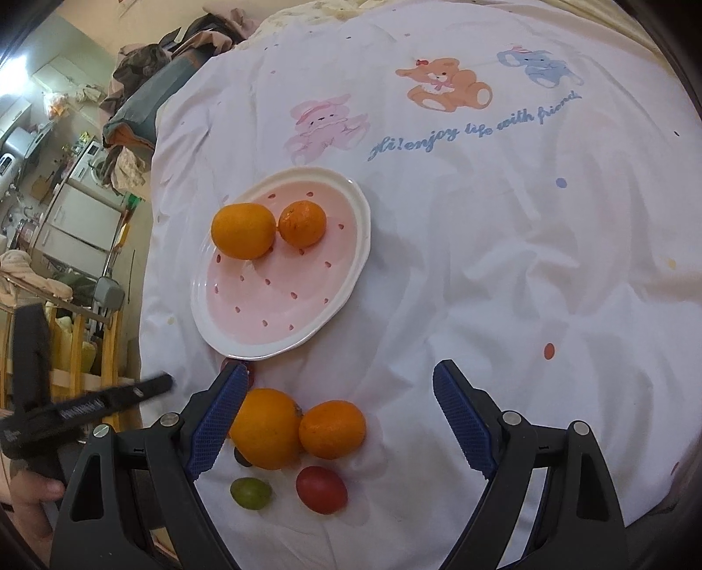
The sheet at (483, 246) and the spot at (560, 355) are 3.8 inches apart.
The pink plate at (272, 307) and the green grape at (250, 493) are 6.5 inches apart.
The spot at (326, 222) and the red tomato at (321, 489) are 8.5 inches apart.
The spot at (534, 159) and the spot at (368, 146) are 6.5 inches apart.
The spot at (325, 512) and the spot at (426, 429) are 3.5 inches apart.
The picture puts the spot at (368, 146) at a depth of 9.8 inches.
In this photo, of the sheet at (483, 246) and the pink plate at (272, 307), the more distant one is the pink plate.
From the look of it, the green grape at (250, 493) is 6.2 inches from the camera.
